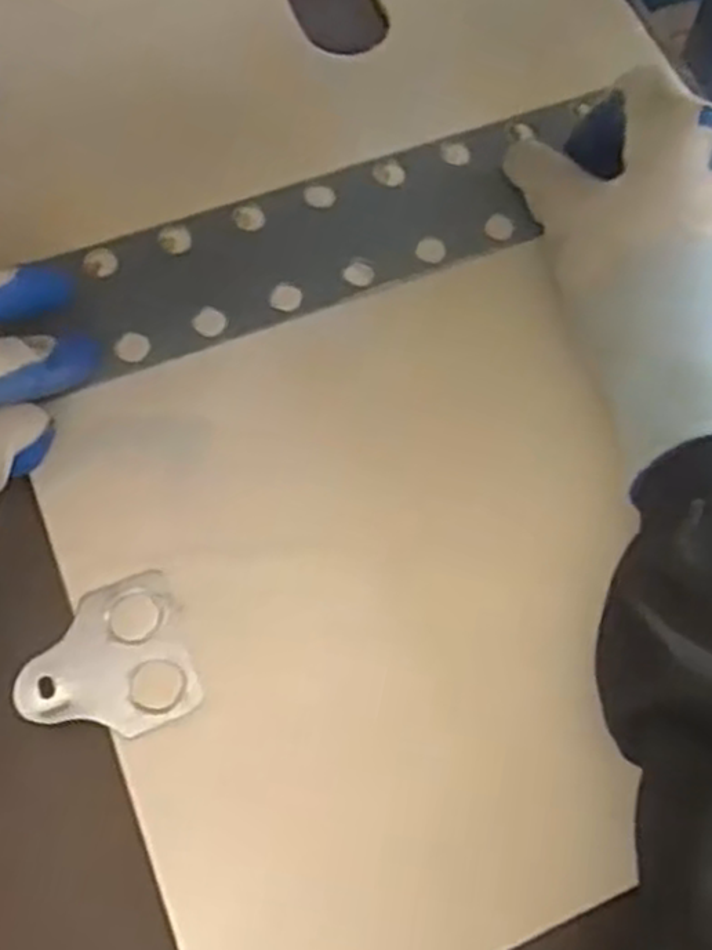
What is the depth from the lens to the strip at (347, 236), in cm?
38.1
